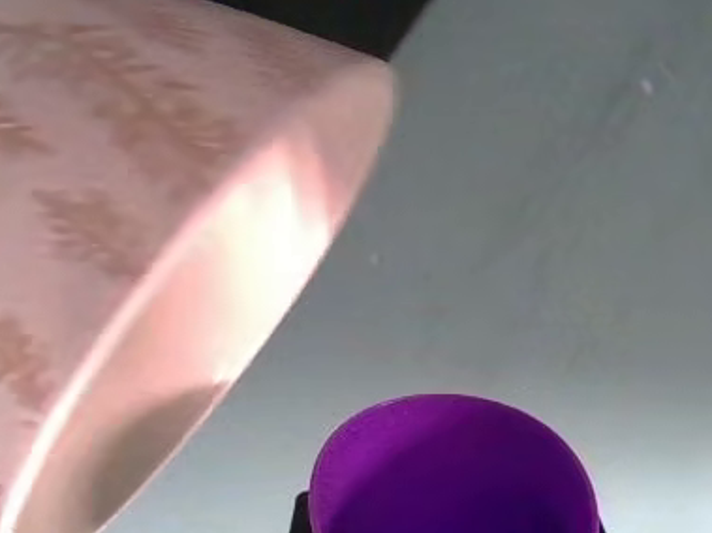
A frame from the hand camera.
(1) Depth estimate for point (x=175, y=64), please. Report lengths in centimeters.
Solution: ~12.5 cm
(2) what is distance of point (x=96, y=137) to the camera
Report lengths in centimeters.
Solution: ~11.6 cm
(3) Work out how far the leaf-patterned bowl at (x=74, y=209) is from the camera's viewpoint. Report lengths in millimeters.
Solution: ~112 mm
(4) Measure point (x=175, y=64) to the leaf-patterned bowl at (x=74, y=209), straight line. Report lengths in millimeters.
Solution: ~31 mm
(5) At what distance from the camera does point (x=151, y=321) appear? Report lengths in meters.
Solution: ~0.225 m
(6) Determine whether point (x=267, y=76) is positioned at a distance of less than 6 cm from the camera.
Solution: no
